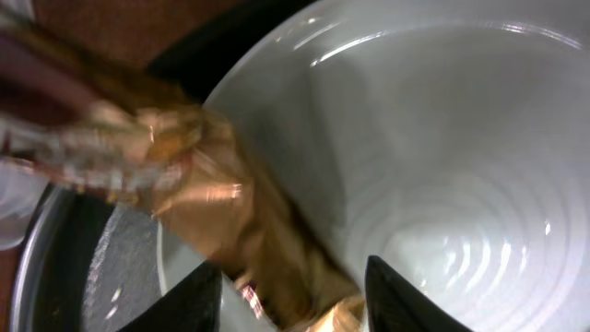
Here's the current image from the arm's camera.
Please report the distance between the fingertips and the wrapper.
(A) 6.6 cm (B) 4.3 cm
A
